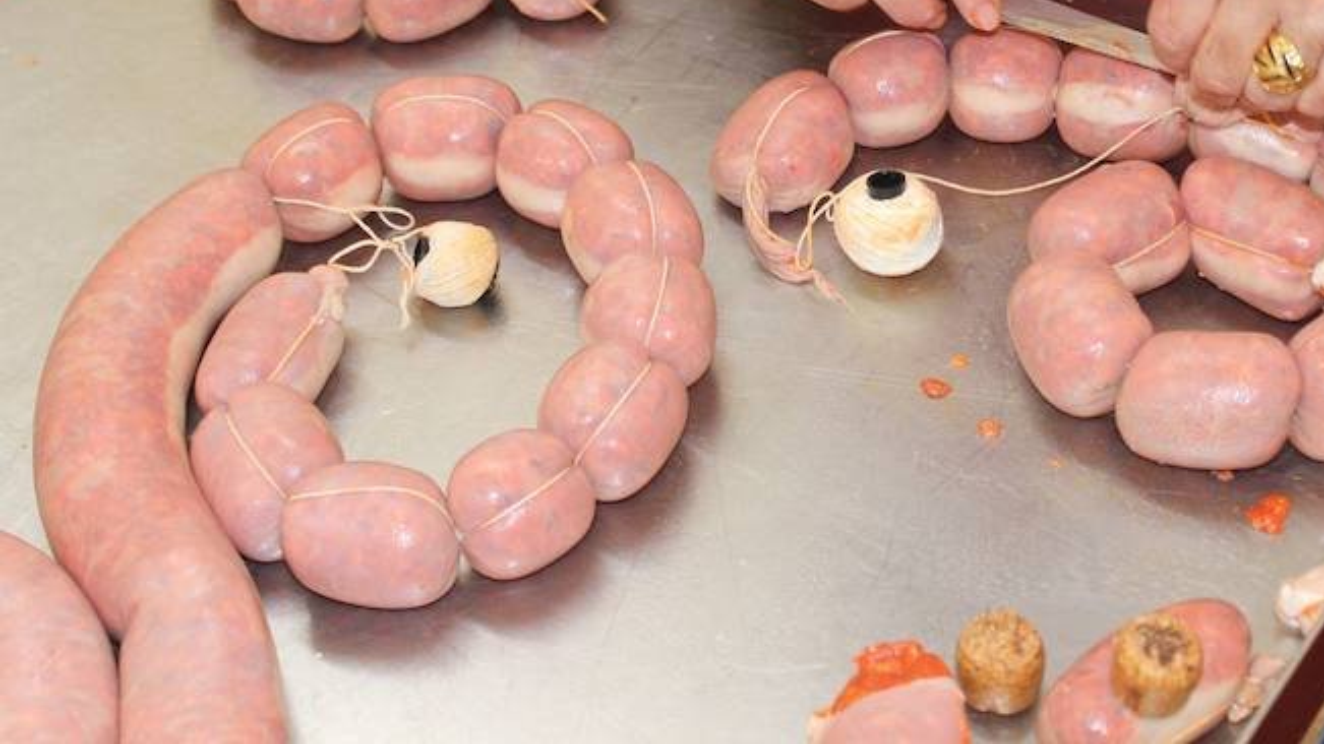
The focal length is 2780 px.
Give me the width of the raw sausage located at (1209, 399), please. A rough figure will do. around 5cm
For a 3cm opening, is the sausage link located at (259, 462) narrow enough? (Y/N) N
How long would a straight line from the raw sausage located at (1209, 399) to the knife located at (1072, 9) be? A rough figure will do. around 24cm
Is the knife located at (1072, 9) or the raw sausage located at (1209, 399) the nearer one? the raw sausage
